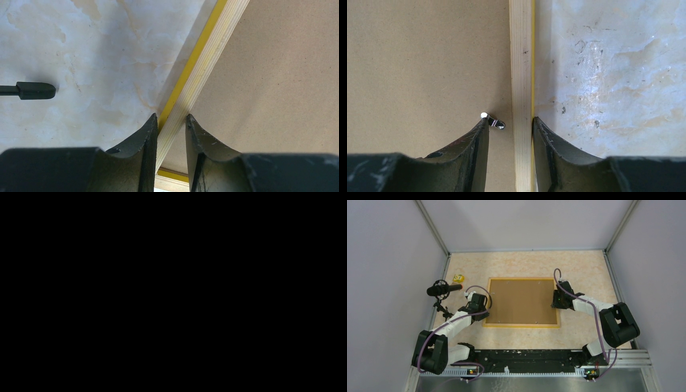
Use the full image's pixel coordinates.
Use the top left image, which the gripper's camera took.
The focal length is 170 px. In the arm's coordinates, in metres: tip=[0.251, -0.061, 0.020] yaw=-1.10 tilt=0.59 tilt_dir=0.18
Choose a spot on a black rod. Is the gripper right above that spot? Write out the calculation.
Black rod: pixel (34, 90)
Spot straight below the gripper: (171, 116)
Offset right in the image ≈ -0.097 m
Offset up in the image ≈ 0.032 m
Image right, in the arm's axes = (cos(yaw), sin(yaw)) = (cos(-1.10), sin(-1.10)) = (0.454, -0.891)
Image up, in the arm's axes = (-sin(yaw), cos(yaw)) = (0.891, 0.454)
Move = offset right * image right + offset up * image up = -0.097 * (0.454, -0.891) + 0.032 * (0.891, 0.454) = (-0.016, 0.101) m
Goal = tip + move = (0.251, -0.061) + (-0.016, 0.101) = (0.235, 0.040) m
Length of the move = sqrt((-0.016)^2 + 0.101^2) = 0.102 m
Lined up (within 0.02 m)? 0.102 >= 0.02, so no
